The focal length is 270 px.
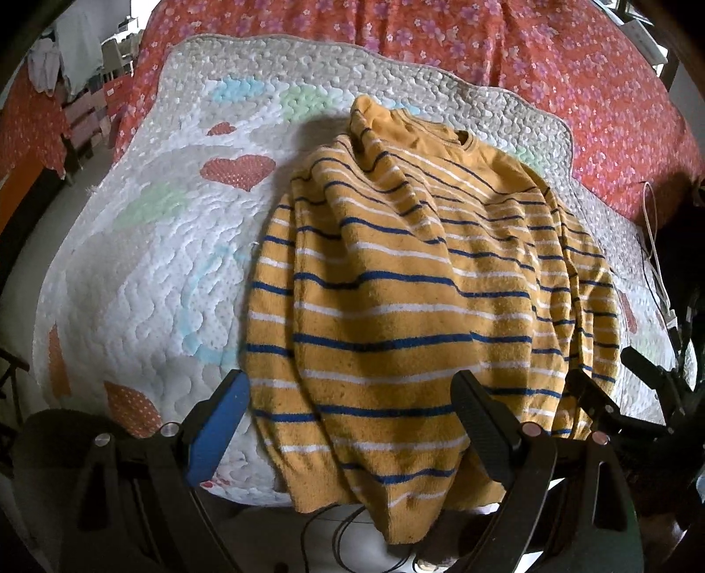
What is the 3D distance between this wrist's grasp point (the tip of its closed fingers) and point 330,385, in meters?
0.031

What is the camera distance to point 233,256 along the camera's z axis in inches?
8.09

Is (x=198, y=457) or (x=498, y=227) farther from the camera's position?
(x=498, y=227)

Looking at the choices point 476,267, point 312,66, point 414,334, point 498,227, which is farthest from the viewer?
point 312,66

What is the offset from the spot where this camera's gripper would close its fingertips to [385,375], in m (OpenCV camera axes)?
(0.020, 0.011, 0.019)

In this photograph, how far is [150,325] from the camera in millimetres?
169

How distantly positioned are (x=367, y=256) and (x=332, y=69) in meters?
0.393

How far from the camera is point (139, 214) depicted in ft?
0.718

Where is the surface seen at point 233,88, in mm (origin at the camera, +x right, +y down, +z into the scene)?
(-205, -359, 335)

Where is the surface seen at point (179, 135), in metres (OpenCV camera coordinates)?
(-0.274, -0.255, 0.313)

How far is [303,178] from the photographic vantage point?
0.817 ft

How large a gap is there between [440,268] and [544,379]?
0.444 feet

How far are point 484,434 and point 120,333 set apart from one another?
0.245m

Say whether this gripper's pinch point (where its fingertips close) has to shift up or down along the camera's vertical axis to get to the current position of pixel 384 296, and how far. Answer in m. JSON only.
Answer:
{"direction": "up", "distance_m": 0.034}

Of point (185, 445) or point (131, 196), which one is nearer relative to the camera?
point (185, 445)

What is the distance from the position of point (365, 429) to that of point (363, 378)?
0.101ft

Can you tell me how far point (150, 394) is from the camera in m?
0.151

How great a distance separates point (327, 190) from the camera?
0.206m

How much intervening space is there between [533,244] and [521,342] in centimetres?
13.6

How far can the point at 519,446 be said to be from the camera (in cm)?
6.0

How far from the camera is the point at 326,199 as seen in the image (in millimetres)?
218

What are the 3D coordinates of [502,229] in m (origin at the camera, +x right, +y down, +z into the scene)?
(0.162, -0.070, 0.252)

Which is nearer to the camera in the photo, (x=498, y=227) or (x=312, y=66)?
(x=498, y=227)

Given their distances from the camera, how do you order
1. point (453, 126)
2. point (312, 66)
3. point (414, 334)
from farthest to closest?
point (453, 126) → point (312, 66) → point (414, 334)

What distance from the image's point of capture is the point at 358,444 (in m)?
0.139

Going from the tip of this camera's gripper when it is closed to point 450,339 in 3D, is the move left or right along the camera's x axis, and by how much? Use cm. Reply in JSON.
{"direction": "right", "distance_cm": 6.0}

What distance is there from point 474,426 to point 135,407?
22.1 centimetres
